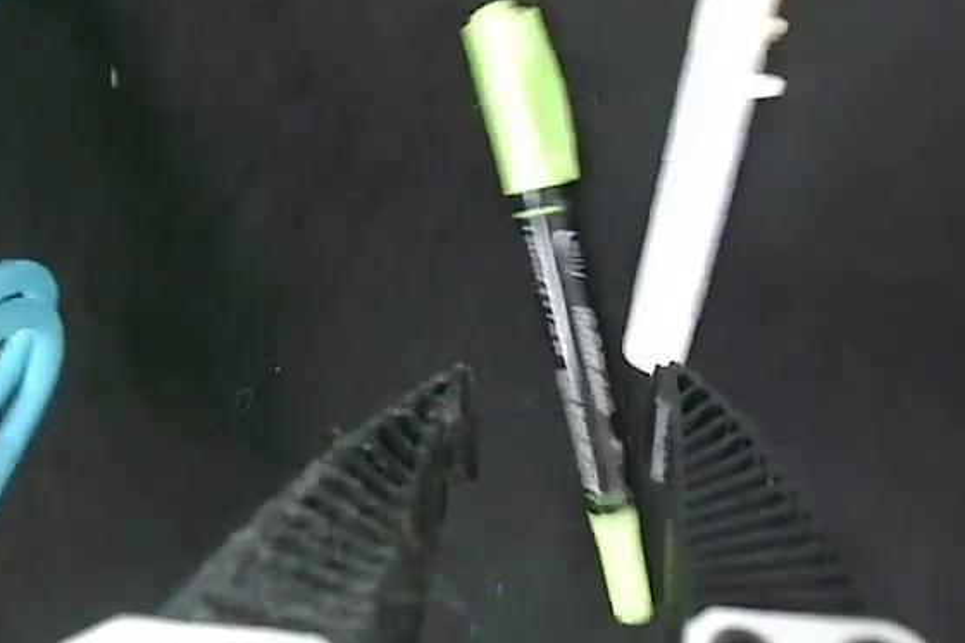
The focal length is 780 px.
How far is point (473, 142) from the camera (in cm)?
18.7
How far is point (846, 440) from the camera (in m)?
0.19
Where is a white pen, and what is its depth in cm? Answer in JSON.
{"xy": [712, 124], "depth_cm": 18.2}
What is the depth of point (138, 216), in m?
0.19
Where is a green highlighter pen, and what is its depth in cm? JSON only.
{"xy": [557, 299], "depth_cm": 18.3}
